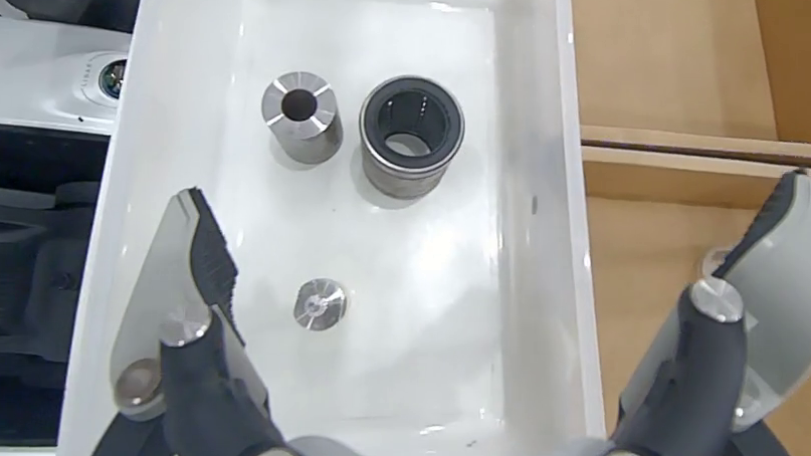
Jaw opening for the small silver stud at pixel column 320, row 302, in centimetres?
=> 2.5 centimetres
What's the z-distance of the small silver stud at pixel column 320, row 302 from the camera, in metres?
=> 0.238 metres
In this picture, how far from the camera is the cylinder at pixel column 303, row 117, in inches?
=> 10.4 inches
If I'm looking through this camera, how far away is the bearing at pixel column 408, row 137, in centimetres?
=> 30.3 centimetres
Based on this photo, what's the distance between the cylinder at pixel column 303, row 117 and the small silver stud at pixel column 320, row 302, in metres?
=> 0.099 metres
